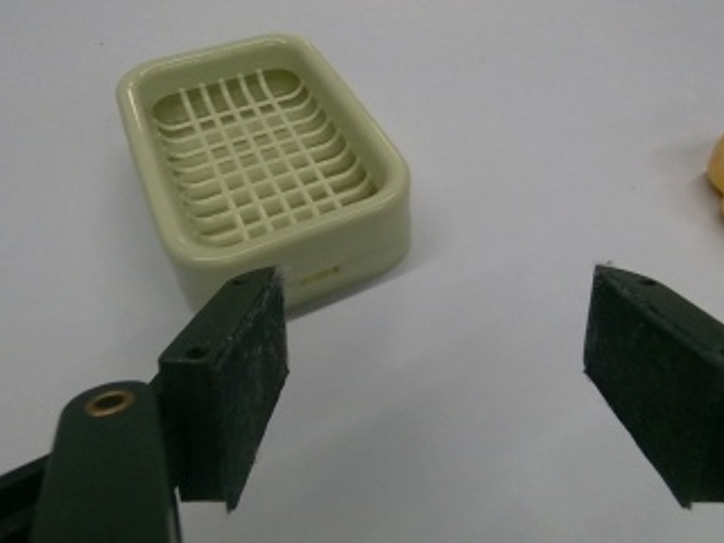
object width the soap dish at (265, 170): 8 cm.
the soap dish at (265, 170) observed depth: 19 cm.
